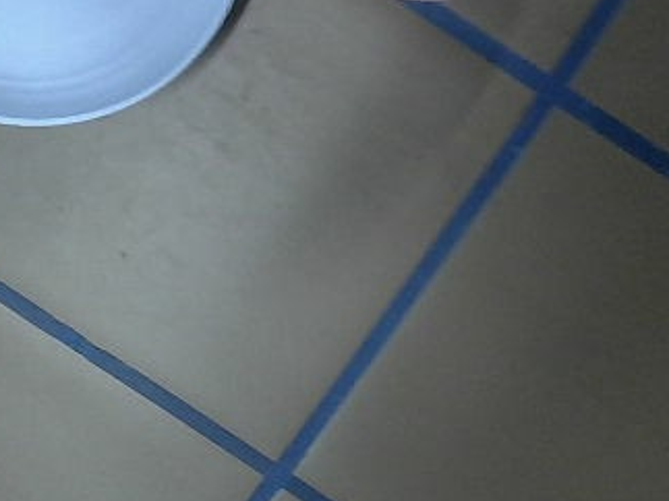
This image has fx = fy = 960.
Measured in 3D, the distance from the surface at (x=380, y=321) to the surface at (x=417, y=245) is 40 mm.
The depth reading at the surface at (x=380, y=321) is 452 mm.
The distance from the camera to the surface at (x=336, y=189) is 438 mm.
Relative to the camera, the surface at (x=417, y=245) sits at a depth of 445 mm.
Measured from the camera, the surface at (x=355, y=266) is 446 mm away.
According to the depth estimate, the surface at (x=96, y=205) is 437 mm from the camera.
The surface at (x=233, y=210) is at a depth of 439 mm.
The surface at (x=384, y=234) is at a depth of 443 mm.
